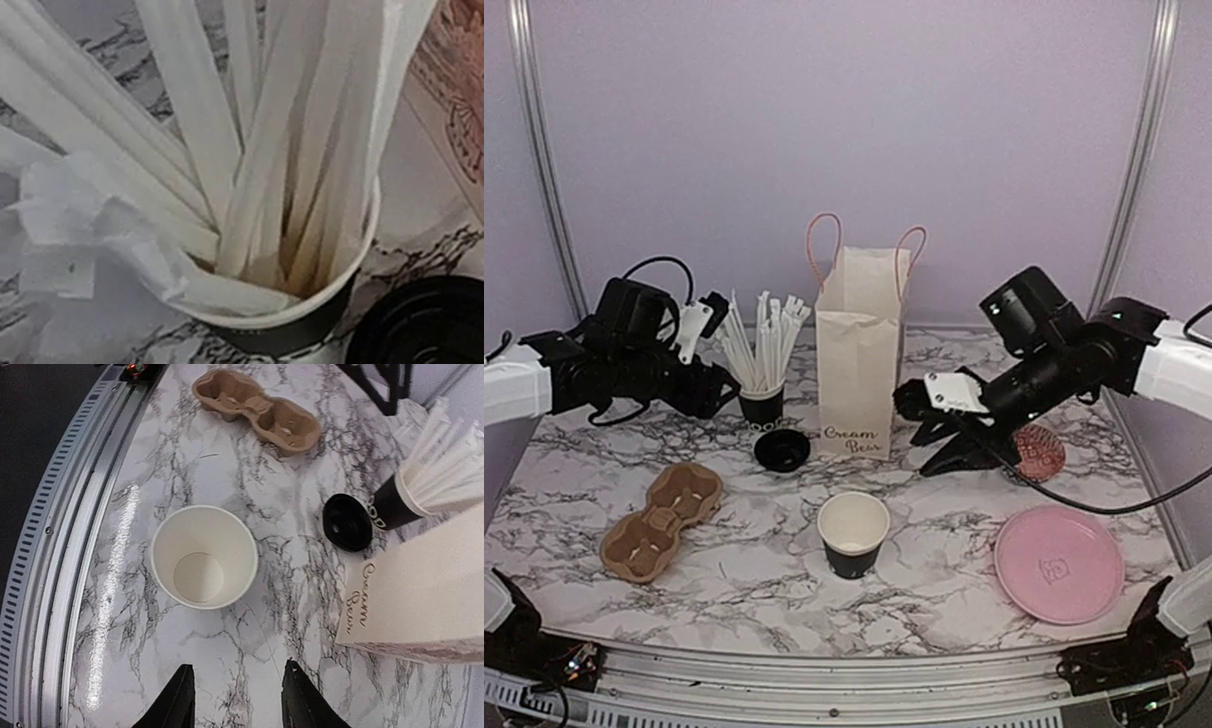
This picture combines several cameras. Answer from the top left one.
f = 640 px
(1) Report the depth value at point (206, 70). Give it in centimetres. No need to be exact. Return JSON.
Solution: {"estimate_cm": 20}
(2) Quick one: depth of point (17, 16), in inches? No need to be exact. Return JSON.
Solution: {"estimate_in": 6}
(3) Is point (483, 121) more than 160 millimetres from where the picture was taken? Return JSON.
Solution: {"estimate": true}
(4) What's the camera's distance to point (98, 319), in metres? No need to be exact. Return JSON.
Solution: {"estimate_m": 0.31}
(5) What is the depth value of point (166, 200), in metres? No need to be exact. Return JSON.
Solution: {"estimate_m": 0.22}
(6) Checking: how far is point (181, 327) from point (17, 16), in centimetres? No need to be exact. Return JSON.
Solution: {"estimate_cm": 19}
